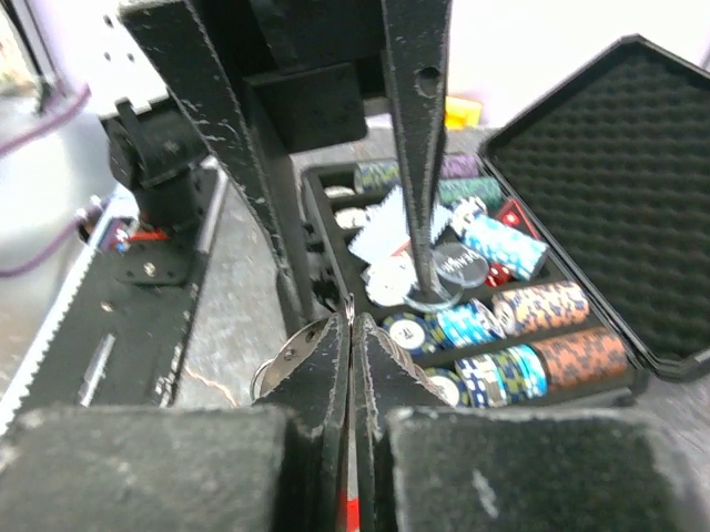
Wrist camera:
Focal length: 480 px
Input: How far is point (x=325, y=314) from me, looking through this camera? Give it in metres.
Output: About 0.428m from the camera.
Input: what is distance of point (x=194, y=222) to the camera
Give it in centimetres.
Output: About 52.3cm.
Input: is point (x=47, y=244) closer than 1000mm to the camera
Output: Yes
